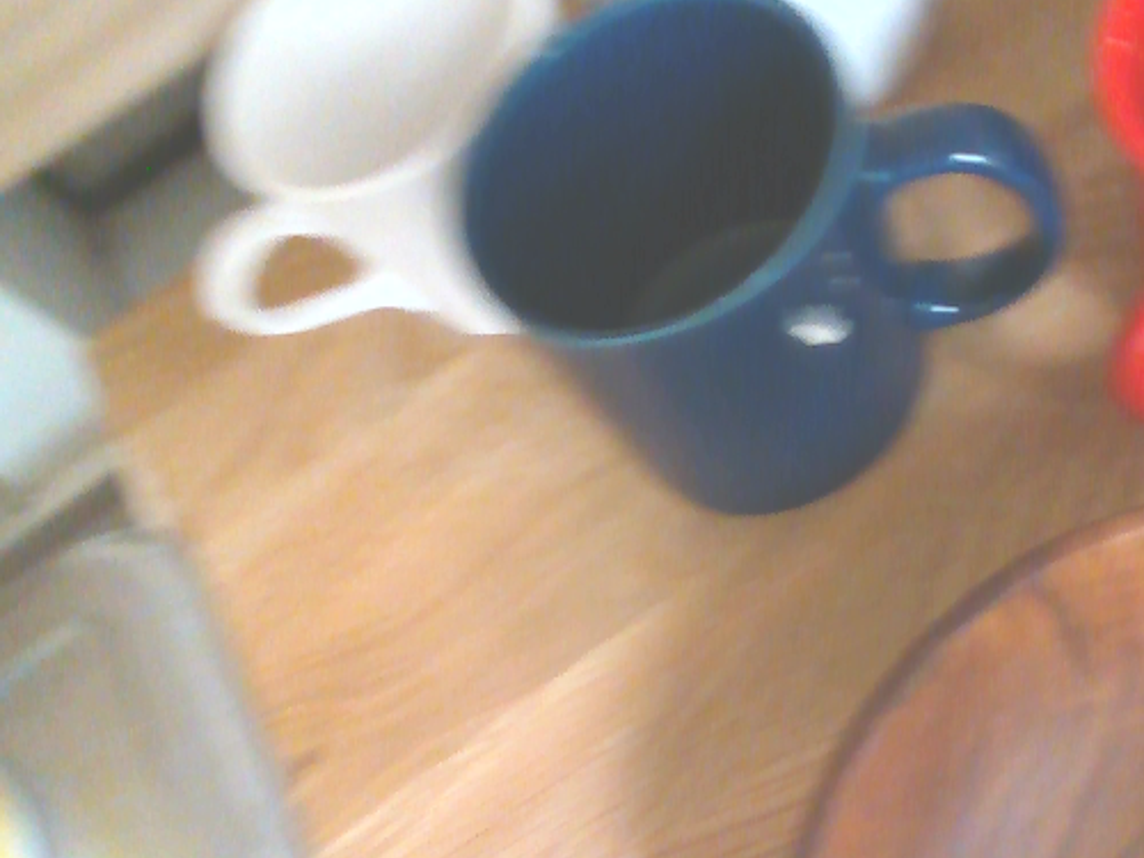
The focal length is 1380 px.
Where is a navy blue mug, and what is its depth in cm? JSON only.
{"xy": [678, 188], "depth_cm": 33.9}
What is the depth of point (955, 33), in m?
0.387
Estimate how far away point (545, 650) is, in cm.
34.9
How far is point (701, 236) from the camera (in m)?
0.354
